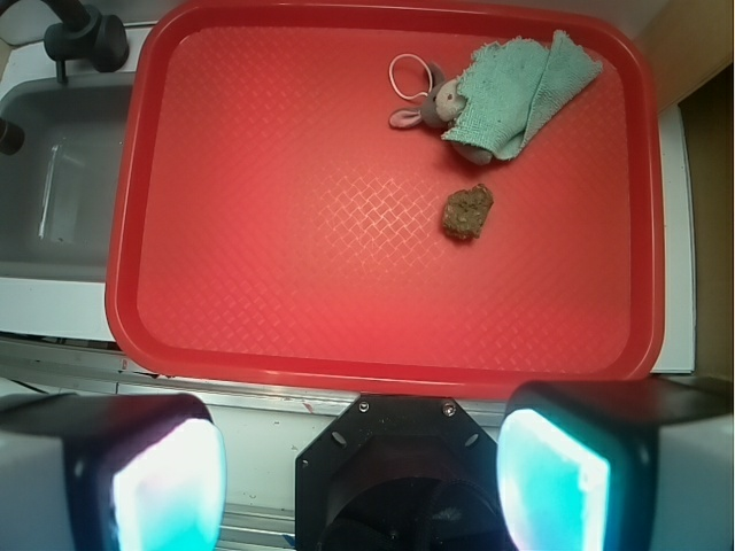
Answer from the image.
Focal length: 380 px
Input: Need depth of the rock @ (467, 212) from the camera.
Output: Close to 26.3 centimeters.
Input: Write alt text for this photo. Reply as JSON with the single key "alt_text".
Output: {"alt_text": "View from above a gripper of a red tray beside a grey sink, holding a small plush toy partly covered by a teal cloth and a rough brown lump."}
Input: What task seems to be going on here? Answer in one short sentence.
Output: A gripper seems to be about to pick up or move one of the items on a tray.
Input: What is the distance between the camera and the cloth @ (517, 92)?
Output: I'd estimate 26.0 centimeters.
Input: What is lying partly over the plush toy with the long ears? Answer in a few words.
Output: A teal cloth
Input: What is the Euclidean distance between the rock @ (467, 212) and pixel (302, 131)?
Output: I'd say 14.1 centimeters.
